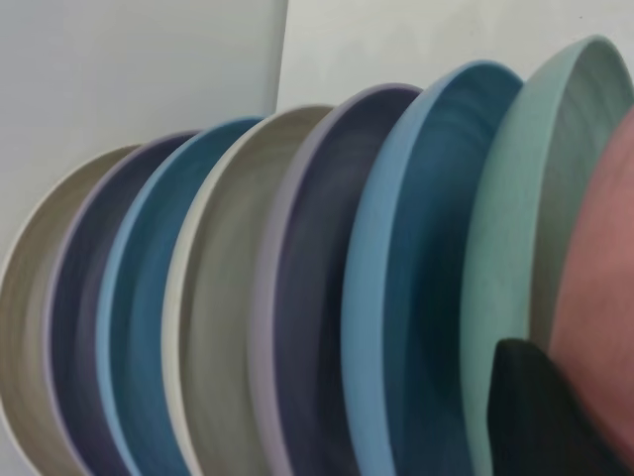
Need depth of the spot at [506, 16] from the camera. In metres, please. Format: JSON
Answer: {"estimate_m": 0.368}
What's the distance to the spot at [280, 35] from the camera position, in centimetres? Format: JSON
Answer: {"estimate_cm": 47.9}
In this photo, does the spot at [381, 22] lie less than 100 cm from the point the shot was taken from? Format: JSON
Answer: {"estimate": true}
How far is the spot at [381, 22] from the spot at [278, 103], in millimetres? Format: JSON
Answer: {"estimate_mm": 102}
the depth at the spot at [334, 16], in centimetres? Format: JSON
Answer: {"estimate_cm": 43.8}
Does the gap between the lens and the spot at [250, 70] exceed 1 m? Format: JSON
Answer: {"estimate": false}
